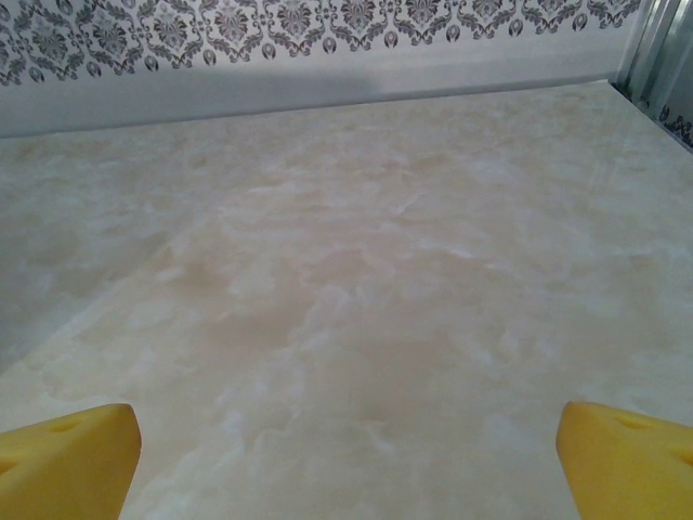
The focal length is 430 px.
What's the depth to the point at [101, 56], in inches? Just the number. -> 16.4
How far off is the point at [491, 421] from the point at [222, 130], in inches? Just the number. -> 13.2
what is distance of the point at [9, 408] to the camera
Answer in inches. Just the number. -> 7.9
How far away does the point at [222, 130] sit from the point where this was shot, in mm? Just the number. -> 391
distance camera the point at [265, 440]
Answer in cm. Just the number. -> 17.9
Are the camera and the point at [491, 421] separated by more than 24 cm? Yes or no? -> no
